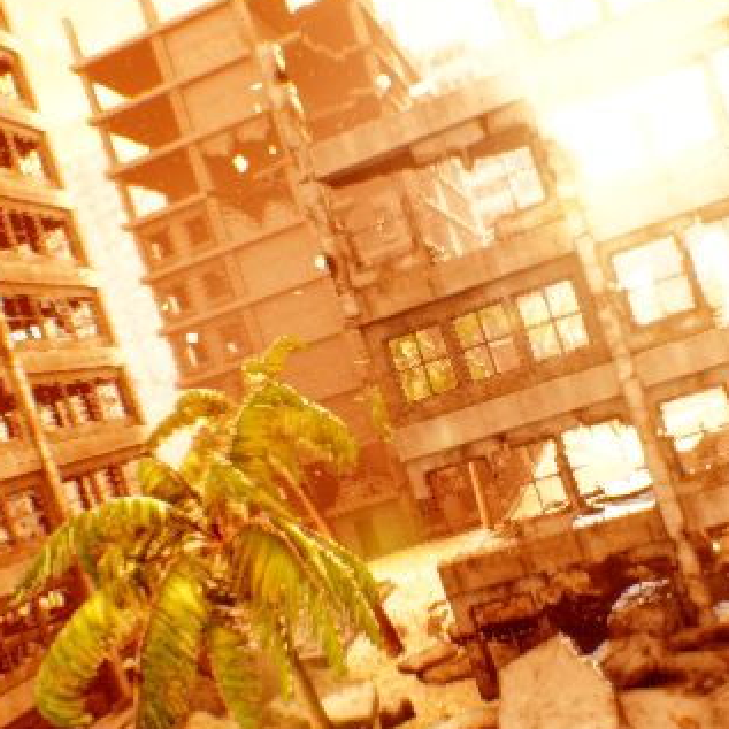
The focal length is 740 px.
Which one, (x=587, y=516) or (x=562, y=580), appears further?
(x=562, y=580)

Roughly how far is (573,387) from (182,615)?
8.31m

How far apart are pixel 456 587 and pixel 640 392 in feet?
18.5

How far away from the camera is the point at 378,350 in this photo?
51.7ft

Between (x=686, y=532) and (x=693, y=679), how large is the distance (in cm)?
271

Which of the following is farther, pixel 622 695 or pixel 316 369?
pixel 316 369

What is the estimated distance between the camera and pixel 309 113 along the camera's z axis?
1672 inches

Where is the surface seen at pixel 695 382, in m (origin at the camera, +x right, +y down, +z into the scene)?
(6.57, 0.35, 13.62)

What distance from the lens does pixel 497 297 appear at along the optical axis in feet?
48.7

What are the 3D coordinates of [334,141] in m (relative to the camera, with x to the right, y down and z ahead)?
(-0.48, -4.66, 15.67)

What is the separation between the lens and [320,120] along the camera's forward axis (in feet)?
139

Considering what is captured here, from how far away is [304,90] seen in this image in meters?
46.9

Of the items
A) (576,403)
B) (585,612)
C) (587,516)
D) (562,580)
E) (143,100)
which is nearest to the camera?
(576,403)

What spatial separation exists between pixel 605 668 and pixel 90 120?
41.1 meters

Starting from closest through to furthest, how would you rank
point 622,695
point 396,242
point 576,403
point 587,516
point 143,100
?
point 622,695, point 576,403, point 587,516, point 396,242, point 143,100

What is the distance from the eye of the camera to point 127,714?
69.3ft

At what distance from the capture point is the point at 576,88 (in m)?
15.0

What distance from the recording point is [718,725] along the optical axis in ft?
38.2

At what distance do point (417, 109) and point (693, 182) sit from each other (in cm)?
571

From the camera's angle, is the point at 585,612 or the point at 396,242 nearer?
the point at 585,612

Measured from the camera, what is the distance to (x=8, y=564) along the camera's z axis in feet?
72.1

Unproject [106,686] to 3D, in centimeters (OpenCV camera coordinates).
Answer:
(-744, 966, 2360)

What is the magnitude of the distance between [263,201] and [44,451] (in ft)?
82.9
